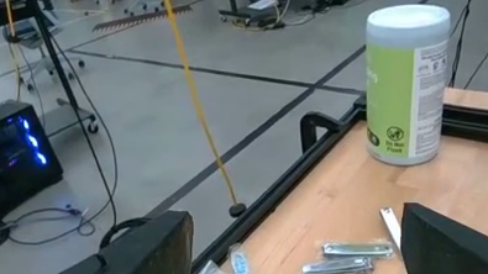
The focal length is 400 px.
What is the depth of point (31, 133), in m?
2.199
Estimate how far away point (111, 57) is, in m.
4.341
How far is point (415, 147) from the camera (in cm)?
57.7
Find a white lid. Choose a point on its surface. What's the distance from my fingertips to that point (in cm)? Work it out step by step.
Where the fingertips would meet: pixel (294, 216), depth ≈ 11.0 cm
White lid: pixel (408, 20), depth ≈ 51.0 cm
Ahead = object depth − fingertip depth = 51.0 − 11.0 = 40.0 cm
Right of the fingertips ≈ 18.3 cm
Down from the fingertips ≈ -18.2 cm
Distance = √(ahead² + right² + down²) = √(40.0² + 18.3² + (-18.2)²) = 47.6 cm
